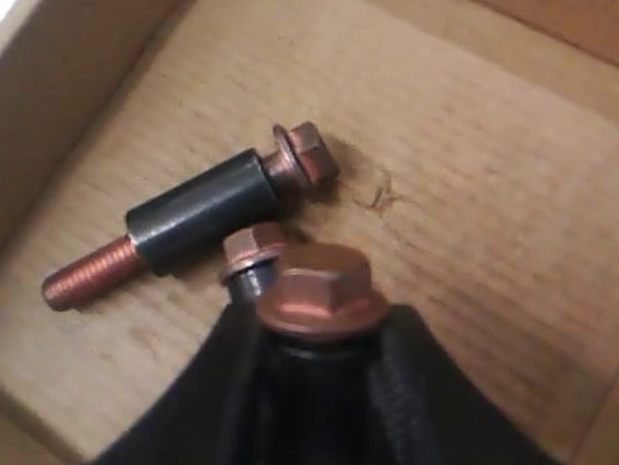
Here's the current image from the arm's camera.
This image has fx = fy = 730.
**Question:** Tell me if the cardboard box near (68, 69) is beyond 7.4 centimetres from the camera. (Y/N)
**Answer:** Y

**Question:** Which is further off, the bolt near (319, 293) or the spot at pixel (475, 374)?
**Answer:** spot at pixel (475, 374)

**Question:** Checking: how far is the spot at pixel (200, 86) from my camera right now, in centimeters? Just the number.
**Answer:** 19.4

